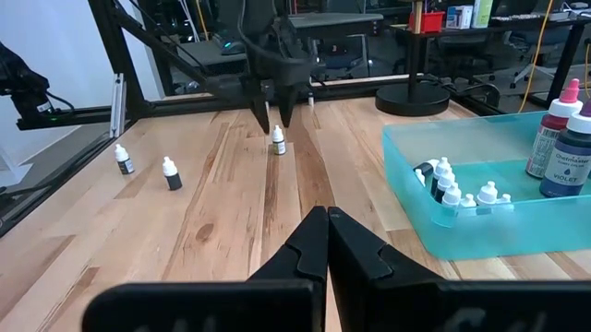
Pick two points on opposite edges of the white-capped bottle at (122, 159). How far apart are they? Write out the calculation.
Actual size ≈ 4.9 cm
Opposite edges: (116, 144), (129, 173)
Size in the image = √((129 - 116)² + (173 - 144)²) = 32 px
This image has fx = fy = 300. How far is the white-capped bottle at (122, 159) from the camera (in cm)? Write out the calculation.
Depth = focal length × actual size / size in the image = 300 × 4.9 / 32 = 45.9 cm
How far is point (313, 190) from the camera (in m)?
0.398
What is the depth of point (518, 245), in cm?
26.6
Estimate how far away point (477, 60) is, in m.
3.282
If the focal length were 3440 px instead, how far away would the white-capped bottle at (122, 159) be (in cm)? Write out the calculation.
Depth = focal length × actual size / size in the image = 3440 × 4.9 / 32 = 526.8 cm
